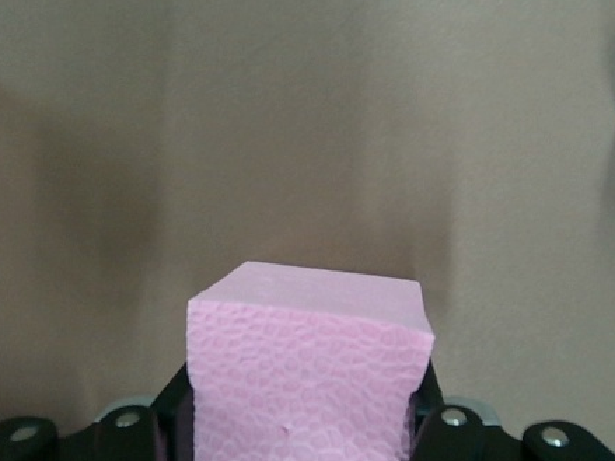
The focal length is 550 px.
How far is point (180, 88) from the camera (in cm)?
18.8
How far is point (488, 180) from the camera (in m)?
0.19
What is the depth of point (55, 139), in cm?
18.8
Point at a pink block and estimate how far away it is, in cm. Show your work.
Location: (307, 359)
Opposite edges: (194, 386), (408, 404)
Size in the image = √((408 − 194)² + (404 − 386)²) = 215 px
True size ≈ 4.9 cm
Depth = focal length × true size / size in the image = 550 × 4.9 / 215 = 12.5 cm
